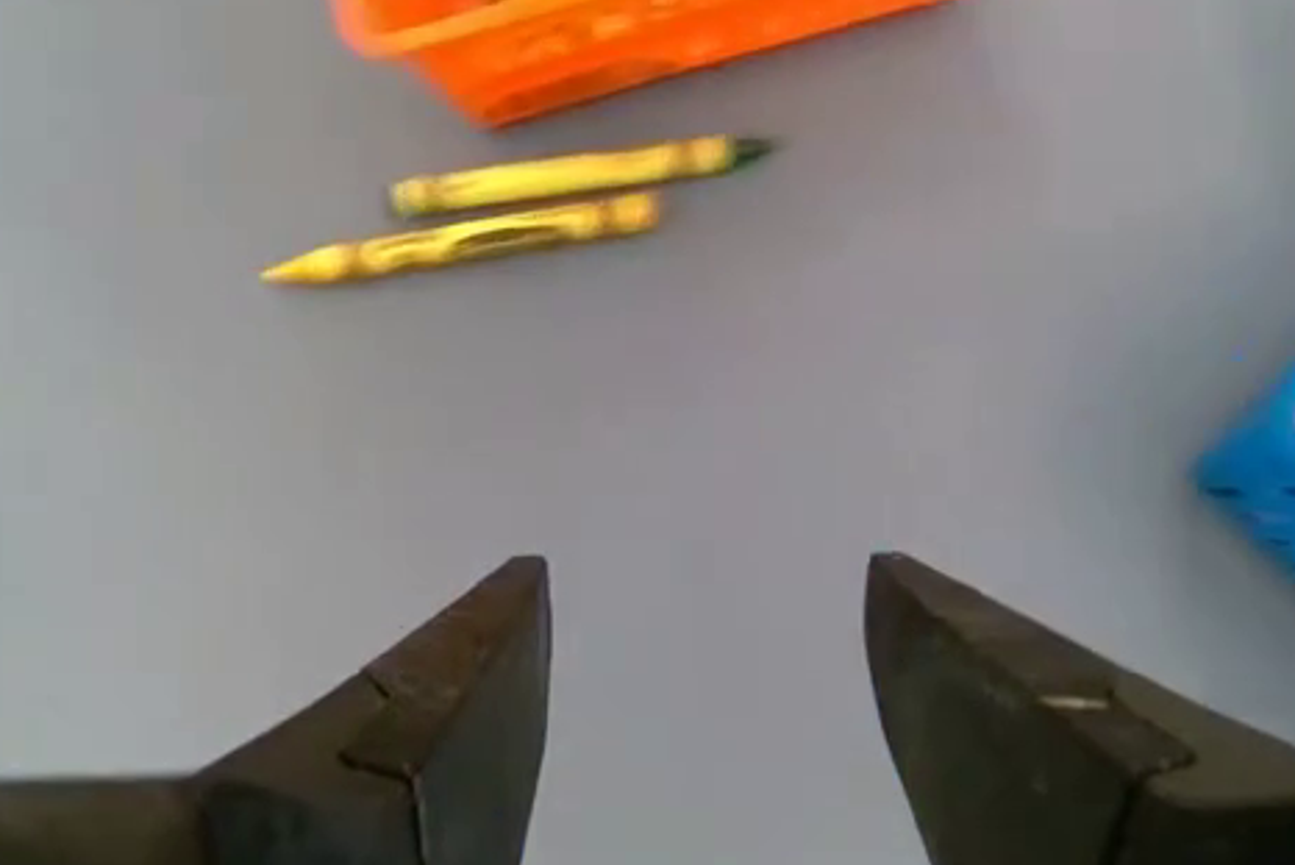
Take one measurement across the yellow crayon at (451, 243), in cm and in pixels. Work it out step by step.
Actual size ≈ 9.8 cm
Edges: (261, 275), (656, 209)
Apparent size = √((656 − 261)² + (275 − 209)²) = 400 px
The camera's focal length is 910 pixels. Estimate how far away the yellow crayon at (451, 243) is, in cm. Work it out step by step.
Depth = focal length × actual size / apparent size = 910 × 9.8 / 400 = 22.3 cm
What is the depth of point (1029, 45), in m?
0.220
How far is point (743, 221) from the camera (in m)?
0.218
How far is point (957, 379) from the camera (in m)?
0.209
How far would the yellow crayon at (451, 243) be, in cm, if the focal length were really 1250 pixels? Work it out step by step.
Depth = focal length × actual size / apparent size = 1250 × 9.8 / 400 = 30.6 cm
